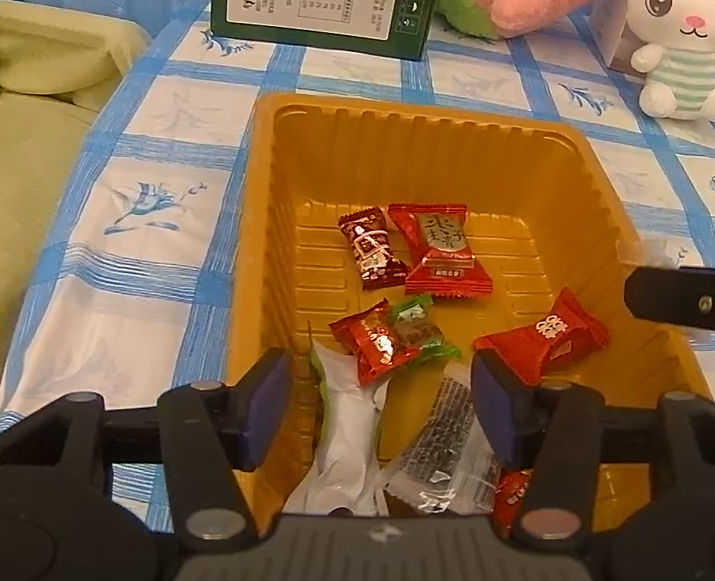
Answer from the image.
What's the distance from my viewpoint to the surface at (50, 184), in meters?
Roughly 0.803m.

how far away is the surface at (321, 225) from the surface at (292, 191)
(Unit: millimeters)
Roughly 28mm.

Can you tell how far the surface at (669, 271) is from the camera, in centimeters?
Roughly 16.7cm.

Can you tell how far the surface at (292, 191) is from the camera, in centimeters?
Roughly 34.7cm.

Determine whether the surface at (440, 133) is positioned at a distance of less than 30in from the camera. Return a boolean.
True

